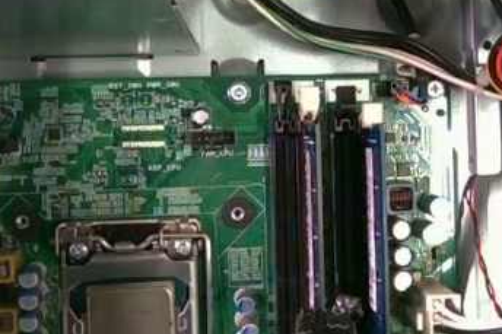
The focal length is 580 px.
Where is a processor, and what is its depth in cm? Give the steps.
Location: (129, 330)
Edge pixels: (86, 333), (175, 330)
Size in pixels = sqrt((175 - 86)^2 + (333 - 330)^2) = 89 px
Actual size: about 3.0 cm
Distance = focal length * actual size / size in pixels = 580 * 3.0 / 89 = 19.6 cm
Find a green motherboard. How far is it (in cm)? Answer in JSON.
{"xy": [45, 146], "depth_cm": 20.3}
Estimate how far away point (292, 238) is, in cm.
20.5
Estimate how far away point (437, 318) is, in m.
0.190
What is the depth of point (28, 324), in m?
0.193
